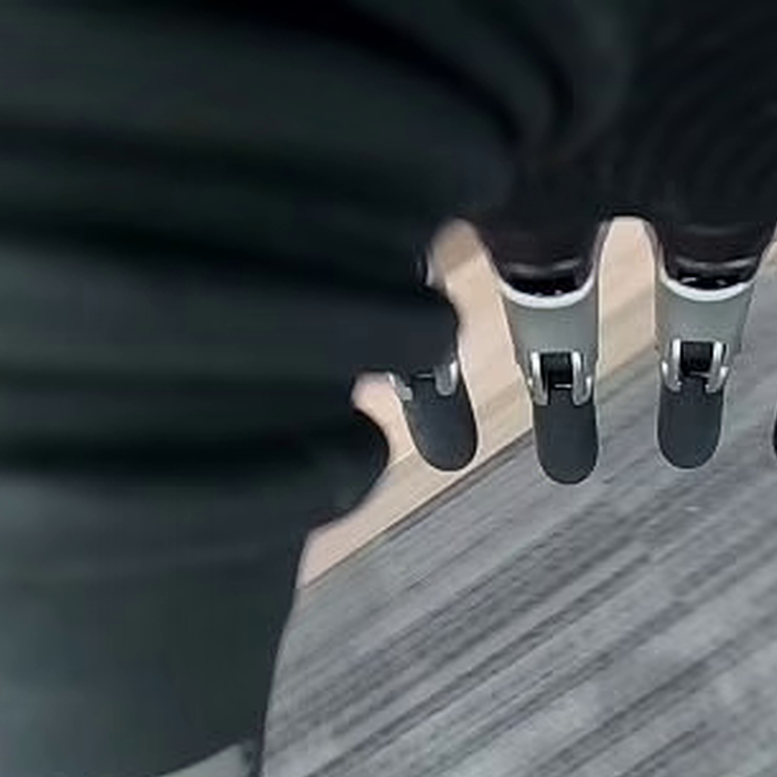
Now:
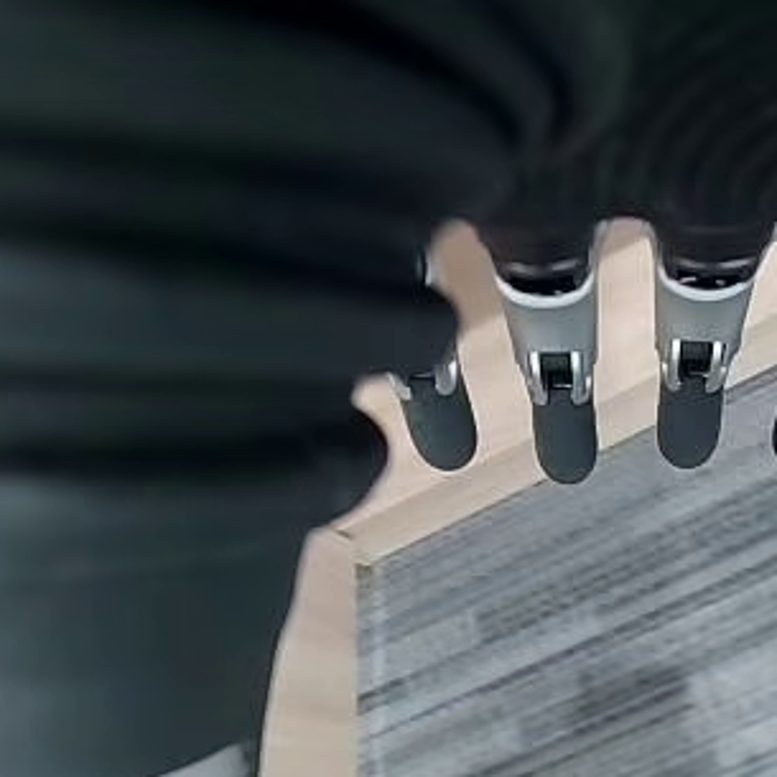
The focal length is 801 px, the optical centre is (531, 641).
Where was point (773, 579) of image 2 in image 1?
[492, 677]
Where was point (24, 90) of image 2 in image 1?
on the gripper
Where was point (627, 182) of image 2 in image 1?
on the gripper
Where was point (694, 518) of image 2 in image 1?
[415, 626]
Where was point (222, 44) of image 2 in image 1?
on the gripper
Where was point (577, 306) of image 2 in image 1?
on the gripper
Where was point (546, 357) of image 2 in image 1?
on the gripper
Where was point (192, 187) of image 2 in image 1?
on the gripper
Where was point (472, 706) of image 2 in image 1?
out of view
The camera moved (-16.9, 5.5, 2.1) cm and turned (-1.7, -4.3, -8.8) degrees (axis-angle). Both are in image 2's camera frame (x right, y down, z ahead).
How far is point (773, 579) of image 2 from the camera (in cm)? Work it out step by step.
In image 1: (492, 677)
Lens distortion: small
Corrected for the turn = (492, 677) rotated by (1.7, 4.3, 8.8) degrees = (549, 651)
Disparity in x = 549 - 773 = -224 px
Pixels from centre = 549 - 531 = 18 px
Depth = (focal length × move right - pixels from centre × move ahead) / disparity = (801 × (-16.9) - 18 × 2.1) / (-224) = (-13536.9 - 37.8) / (-224) = -13574.7 / (-224) = 60.6 cm
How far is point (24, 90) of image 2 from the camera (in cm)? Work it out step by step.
In image 1: it moves with the camera, so can't triangulate
Estimated depth ≈ 3.6 cm
